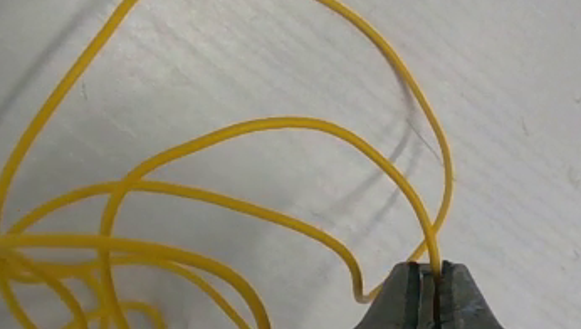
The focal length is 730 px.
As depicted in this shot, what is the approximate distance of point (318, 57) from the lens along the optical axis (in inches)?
7.36

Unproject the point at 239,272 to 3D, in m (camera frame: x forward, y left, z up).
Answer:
(0.190, 0.012, -0.027)

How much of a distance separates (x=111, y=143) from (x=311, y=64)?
0.165 feet

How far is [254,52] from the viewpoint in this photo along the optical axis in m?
0.183

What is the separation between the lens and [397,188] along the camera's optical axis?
199mm

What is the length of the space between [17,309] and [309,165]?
0.074 m

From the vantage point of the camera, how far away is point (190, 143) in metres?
0.182

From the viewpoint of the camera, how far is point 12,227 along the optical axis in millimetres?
174

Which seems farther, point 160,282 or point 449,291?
point 160,282

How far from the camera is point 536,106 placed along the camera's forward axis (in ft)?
0.682

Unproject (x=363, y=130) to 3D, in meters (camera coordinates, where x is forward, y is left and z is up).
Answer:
(0.194, -0.020, 0.009)

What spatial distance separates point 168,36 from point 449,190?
8.4cm

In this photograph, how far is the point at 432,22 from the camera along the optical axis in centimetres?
19.4

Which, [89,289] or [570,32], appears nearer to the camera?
[89,289]

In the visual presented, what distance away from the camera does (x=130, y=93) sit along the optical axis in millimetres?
177

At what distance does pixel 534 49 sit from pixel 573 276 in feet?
0.245

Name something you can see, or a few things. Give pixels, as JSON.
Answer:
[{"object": "yellow-orange cable", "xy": [145, 252]}]

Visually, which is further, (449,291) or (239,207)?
(239,207)
